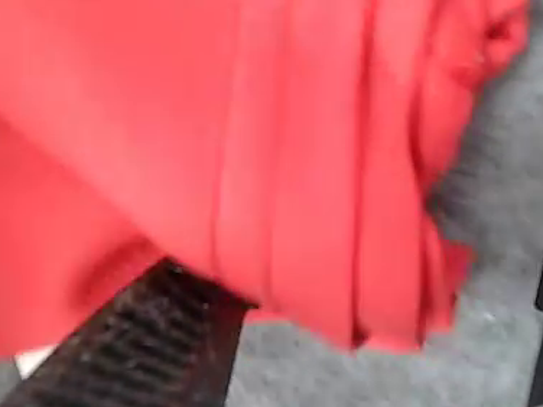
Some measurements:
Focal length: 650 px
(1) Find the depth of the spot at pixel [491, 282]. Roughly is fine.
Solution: About 0.14 m.
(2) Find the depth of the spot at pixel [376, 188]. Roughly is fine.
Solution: About 0.10 m.
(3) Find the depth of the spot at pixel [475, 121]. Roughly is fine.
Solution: About 0.12 m.
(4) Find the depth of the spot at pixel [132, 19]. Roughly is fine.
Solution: About 0.11 m.
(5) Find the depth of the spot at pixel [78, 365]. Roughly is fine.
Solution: About 0.09 m.
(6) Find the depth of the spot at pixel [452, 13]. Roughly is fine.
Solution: About 0.10 m.
